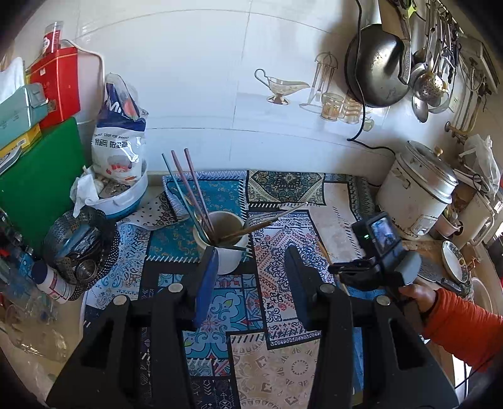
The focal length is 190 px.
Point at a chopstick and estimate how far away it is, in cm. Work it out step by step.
Position in the image: (187, 156)
Edges: (185, 148), (214, 236)
Apparent size = √((214 − 185)² + (236 − 148)²) = 93 px
Real size ≈ 16.5 cm
Depth = focal length × real size / apparent size = 190 × 16.5 / 93 = 33.7 cm
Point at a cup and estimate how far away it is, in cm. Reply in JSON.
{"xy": [226, 222], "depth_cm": 35.8}
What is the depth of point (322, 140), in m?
0.50
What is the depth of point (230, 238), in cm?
31.5
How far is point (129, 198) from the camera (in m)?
0.35
